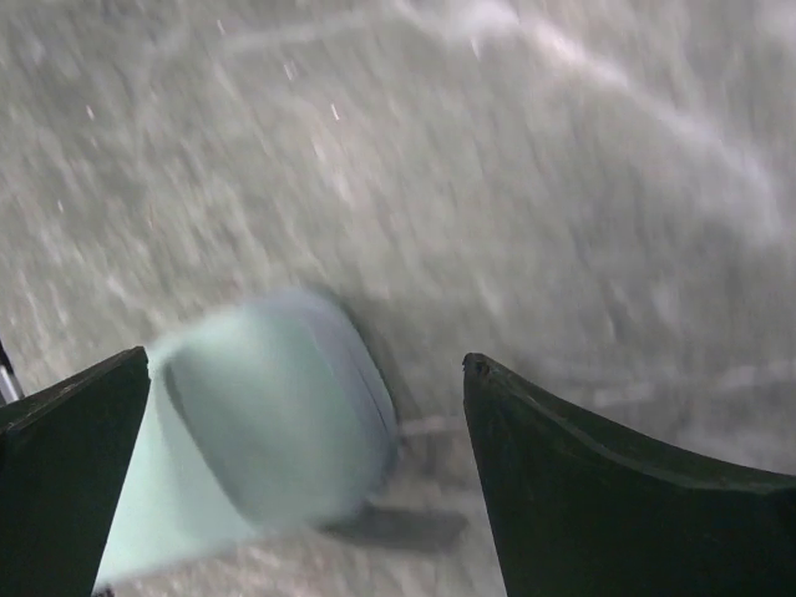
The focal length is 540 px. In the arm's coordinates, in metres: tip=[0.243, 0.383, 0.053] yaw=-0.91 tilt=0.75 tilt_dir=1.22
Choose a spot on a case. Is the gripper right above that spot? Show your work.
Case: pixel (270, 413)
Spot straight below the gripper: (303, 363)
Error right in the picture ≈ -0.006 m
Error up in the picture ≈ -0.012 m
Picture right, in the arm's axes = (cos(yaw), sin(yaw)) = (cos(-0.91), sin(-0.91)) = (0.614, -0.790)
Picture up, in the arm's axes = (-sin(yaw), cos(yaw)) = (0.790, 0.614)
Move = error right × picture right + error up × picture up = -0.006 × (0.614, -0.790) + (-0.012) × (0.790, 0.614) = (-0.013, -0.003) m
New position = tip + move = (0.243, 0.383) + (-0.013, -0.003) = (0.230, 0.380) m
Length of the move = √((-0.013)² + (-0.003)²) = 0.013 m
Lined up (within 0.02 m)? 0.013 < 0.02, so yes
